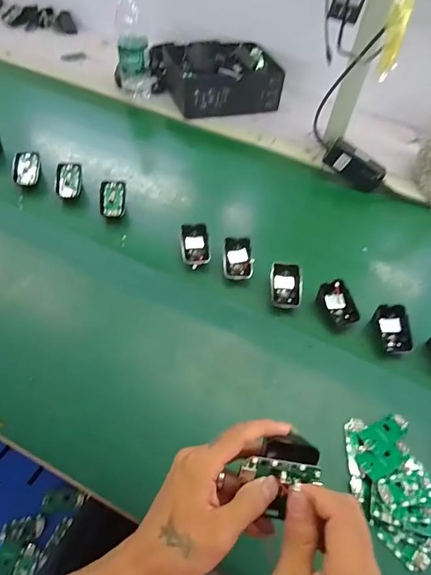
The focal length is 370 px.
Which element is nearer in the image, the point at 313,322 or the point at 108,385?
the point at 108,385

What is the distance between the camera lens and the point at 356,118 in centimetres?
92.5

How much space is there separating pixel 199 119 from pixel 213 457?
30.43 inches

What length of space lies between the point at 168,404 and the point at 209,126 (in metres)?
0.625

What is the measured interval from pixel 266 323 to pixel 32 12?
4.051 ft

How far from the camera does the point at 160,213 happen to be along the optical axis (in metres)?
0.669

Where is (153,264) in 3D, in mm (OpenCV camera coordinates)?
(-100, -37, 593)

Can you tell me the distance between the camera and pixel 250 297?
0.576m

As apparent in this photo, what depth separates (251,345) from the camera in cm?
51.9

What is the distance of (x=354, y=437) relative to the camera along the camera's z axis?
0.449m

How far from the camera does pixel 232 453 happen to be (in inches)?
10.93

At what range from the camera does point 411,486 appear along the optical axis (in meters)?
0.411

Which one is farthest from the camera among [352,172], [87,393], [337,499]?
[352,172]

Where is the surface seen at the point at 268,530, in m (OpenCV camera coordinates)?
(0.042, 0.196, 0.298)

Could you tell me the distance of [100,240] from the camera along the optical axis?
2.013 feet

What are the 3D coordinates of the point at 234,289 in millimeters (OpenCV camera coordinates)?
(31, 3, 586)

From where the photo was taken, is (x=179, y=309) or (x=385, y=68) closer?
(x=385, y=68)

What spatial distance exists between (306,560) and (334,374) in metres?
0.283

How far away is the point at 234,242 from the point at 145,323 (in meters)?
0.187

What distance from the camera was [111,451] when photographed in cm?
46.1

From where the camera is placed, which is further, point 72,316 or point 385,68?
point 72,316

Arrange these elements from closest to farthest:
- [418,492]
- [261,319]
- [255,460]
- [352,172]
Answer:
1. [255,460]
2. [418,492]
3. [261,319]
4. [352,172]

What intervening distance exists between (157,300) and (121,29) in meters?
0.611
